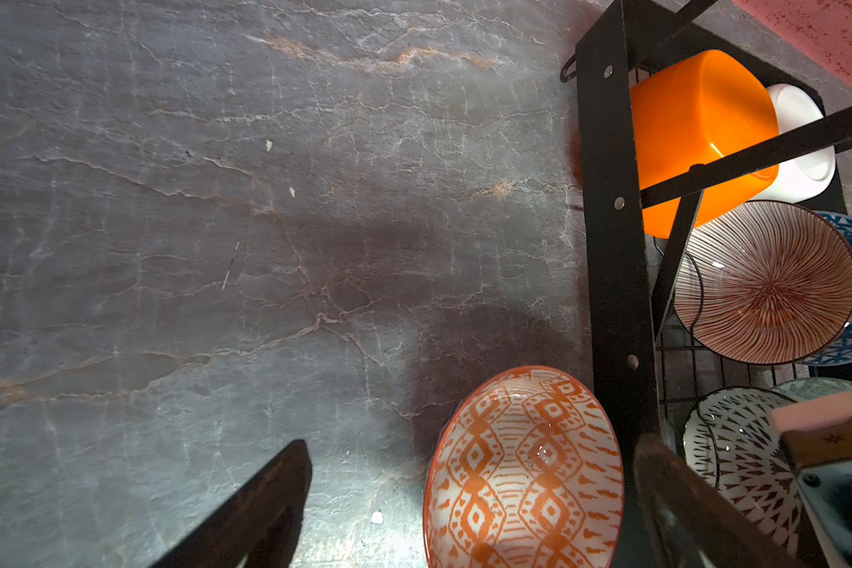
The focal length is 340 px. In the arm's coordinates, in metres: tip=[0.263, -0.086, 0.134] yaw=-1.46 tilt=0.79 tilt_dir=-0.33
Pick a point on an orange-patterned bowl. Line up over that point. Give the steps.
Orange-patterned bowl: at (522, 505)
Where the gripper would land: (391, 396)
Gap right in the picture: about 0.080 m
Gap up in the picture: about -0.061 m
Picture right, in the arm's axes = (cos(yaw), sin(yaw)) = (cos(-1.46), sin(-1.46)) = (0.111, -0.994)
Picture up, in the arm's axes = (-sin(yaw), cos(yaw)) = (0.994, 0.111)
Move = gap right * picture right + gap up * picture up = 0.080 * (0.111, -0.994) + (-0.061) * (0.994, 0.111) = (-0.052, -0.086) m
New position = tip + move = (0.263, -0.086) + (-0.052, -0.086) = (0.211, -0.172) m
Distance to move = sqrt((-0.052)^2 + (-0.086)^2) = 0.100 m
Already lined up (within 0.02 m)? 0.100 >= 0.02, so no
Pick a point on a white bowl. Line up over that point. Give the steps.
White bowl: at (804, 178)
Where the gripper would land: (391, 396)
Gap right in the picture: about 0.330 m
Gap up in the picture: about 0.159 m
Picture right, in the arm's axes = (cos(yaw), sin(yaw)) = (cos(-1.46), sin(-1.46)) = (0.111, -0.994)
Picture up, in the arm's axes = (-sin(yaw), cos(yaw)) = (0.994, 0.111)
Move = gap right * picture right + gap up * picture up = 0.330 * (0.111, -0.994) + 0.159 * (0.994, 0.111) = (0.195, -0.310) m
New position = tip + move = (0.263, -0.086) + (0.195, -0.310) = (0.458, -0.396) m
Distance to move = sqrt(0.195^2 + (-0.310)^2) = 0.366 m
Already lined up (within 0.02 m)? 0.366 >= 0.02, so no
